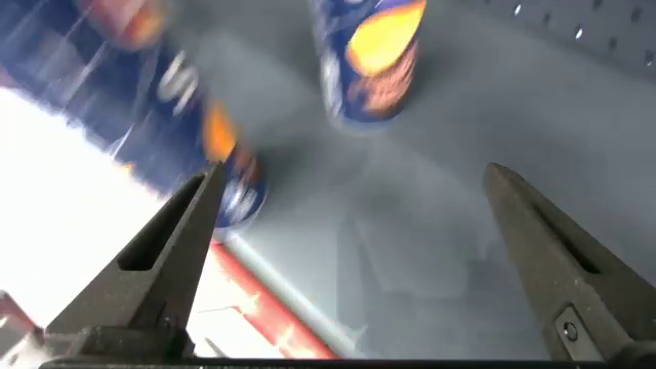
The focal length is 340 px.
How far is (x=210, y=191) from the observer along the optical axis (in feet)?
0.330

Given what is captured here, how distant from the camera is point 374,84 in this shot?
0.665 ft

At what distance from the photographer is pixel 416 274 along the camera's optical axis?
19.9cm

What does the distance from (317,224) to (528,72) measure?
19.9 centimetres

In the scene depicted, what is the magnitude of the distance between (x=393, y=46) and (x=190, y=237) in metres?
0.143

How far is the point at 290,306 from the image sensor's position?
201 millimetres

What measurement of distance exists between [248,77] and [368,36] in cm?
14.7

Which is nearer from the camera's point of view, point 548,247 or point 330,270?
point 548,247

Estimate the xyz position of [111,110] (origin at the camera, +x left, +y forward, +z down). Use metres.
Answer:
(0.081, 0.127, -0.028)

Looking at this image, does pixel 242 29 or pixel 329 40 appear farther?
pixel 242 29

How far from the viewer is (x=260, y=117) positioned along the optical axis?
0.267 metres

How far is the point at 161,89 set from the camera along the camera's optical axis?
13.6 cm

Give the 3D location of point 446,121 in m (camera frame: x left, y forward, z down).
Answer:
(-0.087, 0.244, -0.046)

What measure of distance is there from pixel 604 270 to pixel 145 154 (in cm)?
16.1

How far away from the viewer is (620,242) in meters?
0.196

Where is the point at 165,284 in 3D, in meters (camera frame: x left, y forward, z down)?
(0.035, 0.074, 0.022)

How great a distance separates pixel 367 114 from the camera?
0.235m

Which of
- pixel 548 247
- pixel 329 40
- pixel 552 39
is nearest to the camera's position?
pixel 548 247

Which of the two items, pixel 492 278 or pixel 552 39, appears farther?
pixel 552 39

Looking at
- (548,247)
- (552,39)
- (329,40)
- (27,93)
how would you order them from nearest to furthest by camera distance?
(548,247) < (27,93) < (329,40) < (552,39)

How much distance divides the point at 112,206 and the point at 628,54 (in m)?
0.415

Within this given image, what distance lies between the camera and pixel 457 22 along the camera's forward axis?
0.930 ft

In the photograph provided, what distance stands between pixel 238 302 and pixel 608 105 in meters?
0.289
